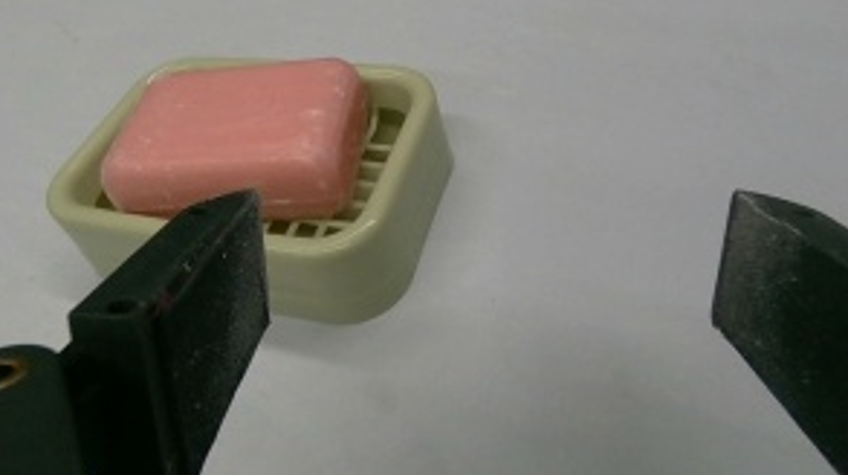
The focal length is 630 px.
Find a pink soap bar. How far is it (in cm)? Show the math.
Pixel: (253, 125)
Edges: (117, 139), (363, 139)
Size in the image = 363 − 117 = 246 px
Actual size ≈ 7.7 cm
Distance from the camera = focal length × actual size / size in the image = 630 × 7.7 / 246 = 19.7 cm
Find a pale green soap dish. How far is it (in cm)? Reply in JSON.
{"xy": [340, 259], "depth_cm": 17.3}
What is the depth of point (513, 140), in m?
0.234
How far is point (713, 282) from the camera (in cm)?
18.3
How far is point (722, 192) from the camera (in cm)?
20.4
